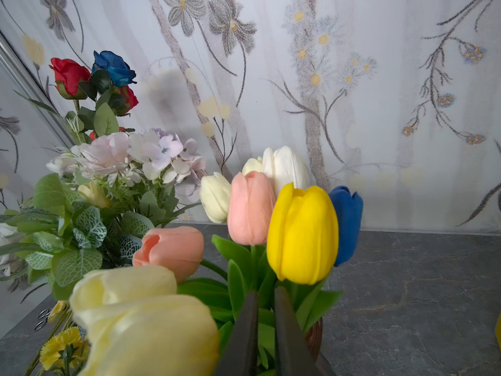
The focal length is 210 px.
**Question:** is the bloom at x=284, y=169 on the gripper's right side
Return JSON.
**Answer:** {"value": true}

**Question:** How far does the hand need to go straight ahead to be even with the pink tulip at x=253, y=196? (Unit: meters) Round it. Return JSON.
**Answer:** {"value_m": 0.05}

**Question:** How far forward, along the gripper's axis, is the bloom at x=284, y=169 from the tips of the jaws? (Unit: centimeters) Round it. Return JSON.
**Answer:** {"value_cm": 7}

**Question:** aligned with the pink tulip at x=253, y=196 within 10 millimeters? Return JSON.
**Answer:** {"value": false}

